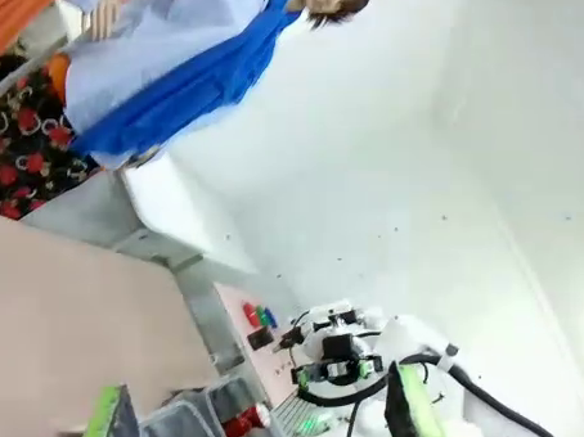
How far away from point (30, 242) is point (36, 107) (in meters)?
0.532

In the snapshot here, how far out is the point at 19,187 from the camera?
3.400 feet

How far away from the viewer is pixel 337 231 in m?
3.688

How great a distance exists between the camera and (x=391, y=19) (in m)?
2.313

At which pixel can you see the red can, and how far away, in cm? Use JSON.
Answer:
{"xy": [247, 426], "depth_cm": 80.1}

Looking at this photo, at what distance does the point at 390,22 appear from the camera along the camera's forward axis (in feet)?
7.651

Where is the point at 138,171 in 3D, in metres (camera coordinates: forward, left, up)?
(1.374, 0.467, 0.149)

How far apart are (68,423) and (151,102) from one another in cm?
75.4

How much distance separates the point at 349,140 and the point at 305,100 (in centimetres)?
84.2

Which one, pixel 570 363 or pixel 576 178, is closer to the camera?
pixel 576 178

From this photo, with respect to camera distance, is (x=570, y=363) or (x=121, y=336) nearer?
(x=121, y=336)

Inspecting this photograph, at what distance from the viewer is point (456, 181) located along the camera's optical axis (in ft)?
11.728

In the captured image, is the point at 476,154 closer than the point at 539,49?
No

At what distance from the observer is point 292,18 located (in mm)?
1148

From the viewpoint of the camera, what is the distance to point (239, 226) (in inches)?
151.12

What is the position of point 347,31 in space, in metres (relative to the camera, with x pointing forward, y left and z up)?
(2.295, -0.303, 0.973)

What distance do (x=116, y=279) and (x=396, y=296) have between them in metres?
2.970

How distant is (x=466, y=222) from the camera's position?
351.2 cm
